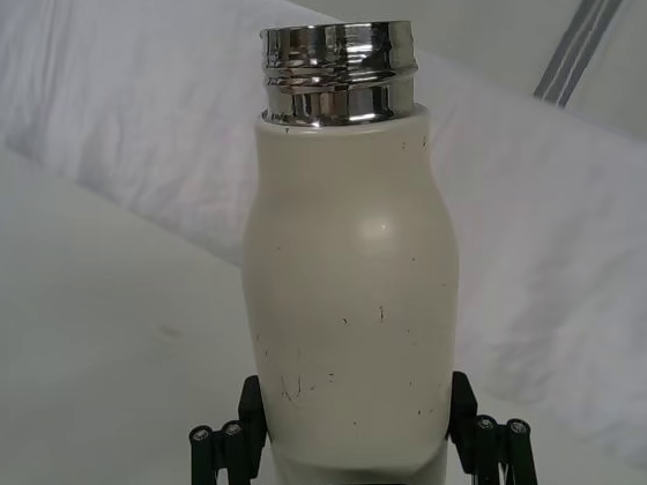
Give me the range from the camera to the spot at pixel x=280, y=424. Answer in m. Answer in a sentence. Relative to the camera, the spot at pixel x=280, y=424 sits at a depth of 0.144 meters.
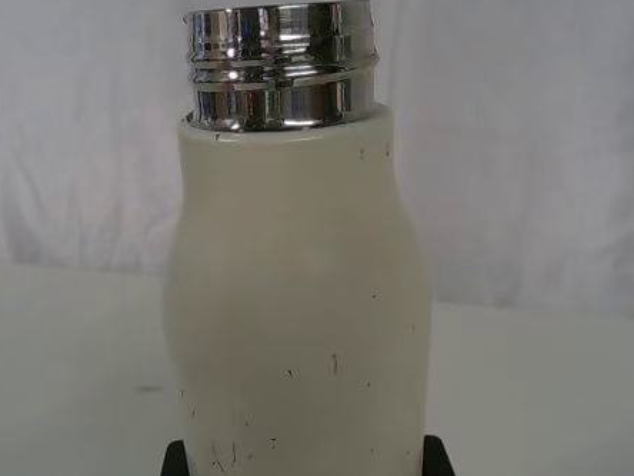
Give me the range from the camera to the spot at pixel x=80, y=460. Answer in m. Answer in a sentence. Relative to the camera, the spot at pixel x=80, y=460 sits at a depth of 0.316 meters.
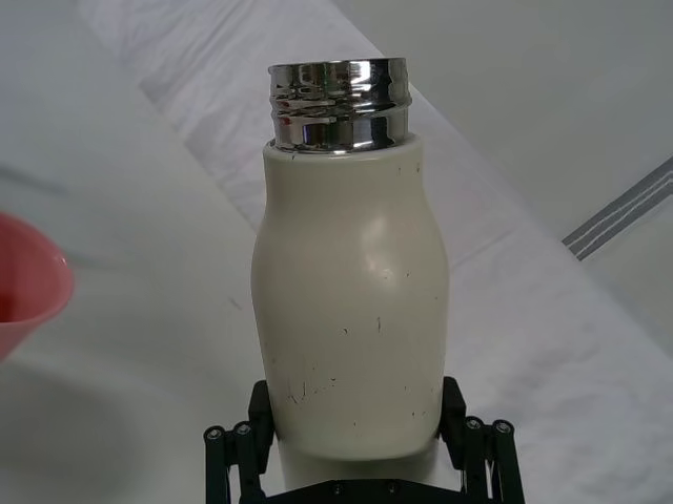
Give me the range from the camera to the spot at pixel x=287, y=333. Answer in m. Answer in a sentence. Relative to the camera, the spot at pixel x=287, y=333 sits at a depth of 0.125 meters.
